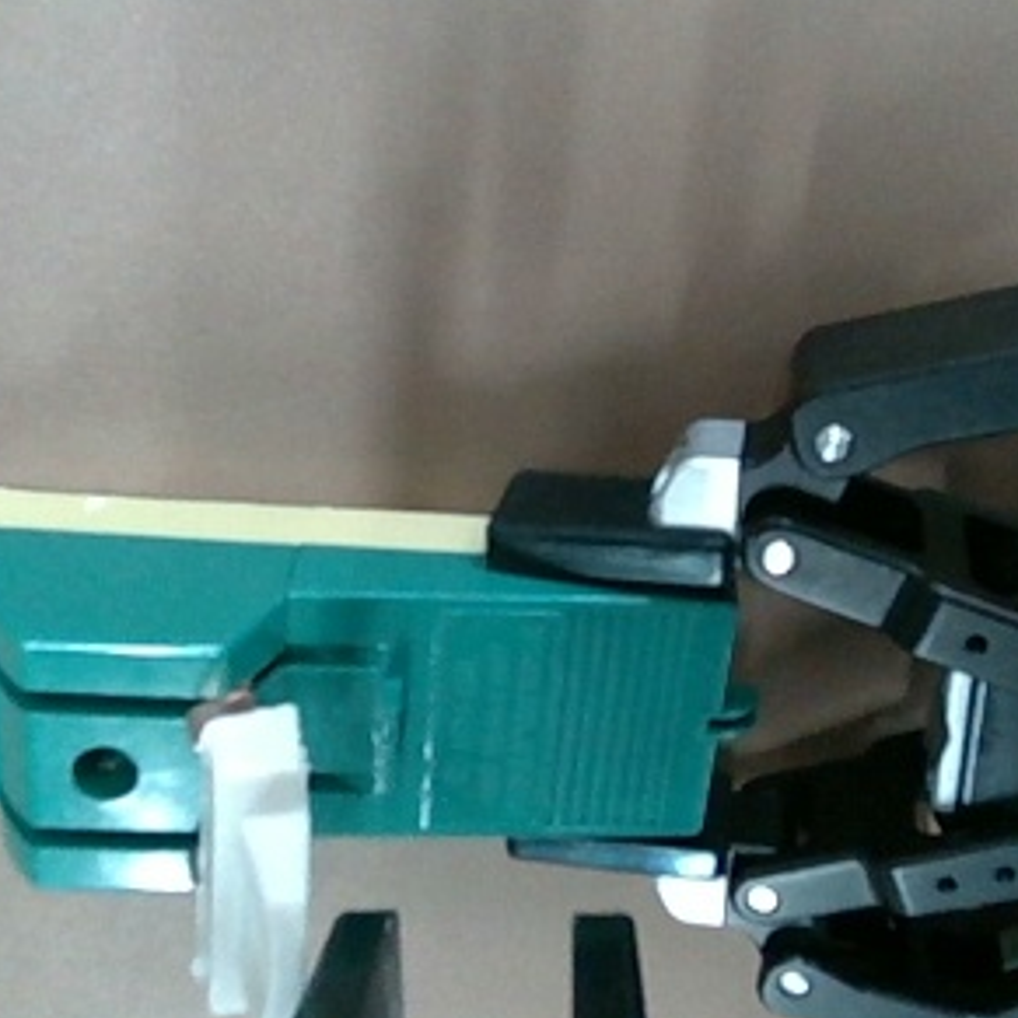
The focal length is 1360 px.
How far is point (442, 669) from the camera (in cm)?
20.1
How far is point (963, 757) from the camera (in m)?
0.205
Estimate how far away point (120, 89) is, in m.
0.194
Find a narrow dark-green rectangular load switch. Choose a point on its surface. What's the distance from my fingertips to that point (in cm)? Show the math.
Where the fingertips would meet: at (482, 1008), depth ≈ 16.4 cm
Narrow dark-green rectangular load switch: at (474, 701), depth ≈ 20.4 cm
Ahead = object depth - fingertip depth = 20.4 - 16.4 = 4.0 cm
Right of the fingertips ≈ -0.4 cm
Down from the fingertips ≈ -3.2 cm
Distance = √(ahead² + right² + down²) = √(4.0² + (-0.4)² + (-3.2)²) = 5.1 cm
